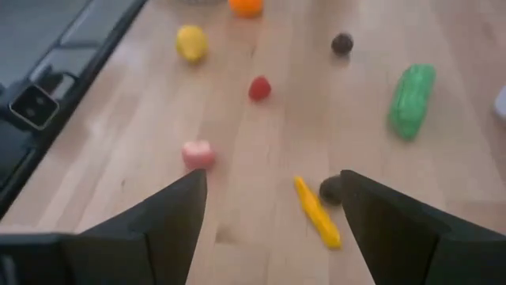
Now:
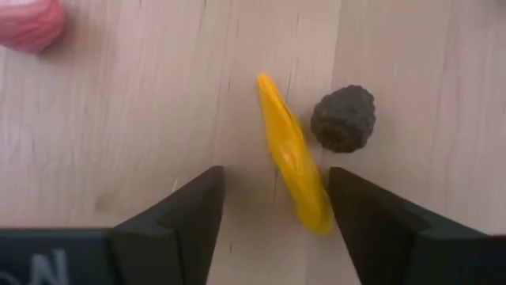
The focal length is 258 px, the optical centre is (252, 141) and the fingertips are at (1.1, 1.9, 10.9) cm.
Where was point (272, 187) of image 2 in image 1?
[305, 228]
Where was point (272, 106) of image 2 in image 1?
[302, 188]
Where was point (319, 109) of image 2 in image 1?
[323, 184]
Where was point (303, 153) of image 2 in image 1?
[320, 208]
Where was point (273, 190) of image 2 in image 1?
[305, 229]
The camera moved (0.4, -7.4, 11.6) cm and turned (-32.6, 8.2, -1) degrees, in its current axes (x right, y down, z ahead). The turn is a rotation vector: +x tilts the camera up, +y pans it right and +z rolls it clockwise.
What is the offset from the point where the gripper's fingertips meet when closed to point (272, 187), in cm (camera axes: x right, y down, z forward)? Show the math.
Same point in image 1: (305, 228)
Lens distortion: small
With the camera's turn undone = (305, 228) rotated by (32.6, -8.2, 1) degrees = (265, 77)
Parallax in y = 77 - 187 = -110 px
Pixels from centre = 77 - 141 = -64 px
Depth = (focal length · move down - pixels from centre · move ahead) / parallax = (258 · (-7.4) - (-64) · 11.6) / (-110) = (-1909.2 - (-742.4)) / (-110) = -1166.8 / (-110) = 10.6 cm
Right of the camera = (x - centre x) · depth / focal length = (272 - 252) · 10.6 / 258 = 0.8 cm
Down from the camera = (y - centre y) · depth / focal length = (187 - 141) · 10.6 / 258 = 1.9 cm
From the fingertips = (right, down, depth) - fingertips = (0.8, 1.9, 10.6) - (1.1, 1.9, 10.9) = (-0.3, 0.0, -0.3) cm
Is that point where the fingertips would close? yes
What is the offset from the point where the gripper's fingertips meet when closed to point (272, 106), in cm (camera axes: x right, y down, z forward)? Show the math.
Same point in image 1: (302, 188)
Lens distortion: small
With the camera's turn undone = (302, 188) rotated by (32.6, -8.2, 1) degrees = (266, 36)
Parallax in y = 36 - 106 = -70 px
Pixels from centre = 36 - 141 = -105 px
Depth = (focal length · move down - pixels from centre · move ahead) / parallax = (258 · (-7.4) - (-105) · 11.6) / (-70) = (-1909.2 - (-1218)) / (-70) = -691.2 / (-70) = 9.9 cm
Right of the camera = (x - centre x) · depth / focal length = (272 - 252) · 9.9 / 258 = 0.8 cm
Down from the camera = (y - centre y) · depth / focal length = (106 - 141) · 9.9 / 258 = -1.3 cm
From the fingertips = (right, down, depth) - fingertips = (0.8, -1.3, 9.9) - (1.1, 1.9, 10.9) = (-0.3, -3.2, -1.0) cm
Is that point where the fingertips would close? no
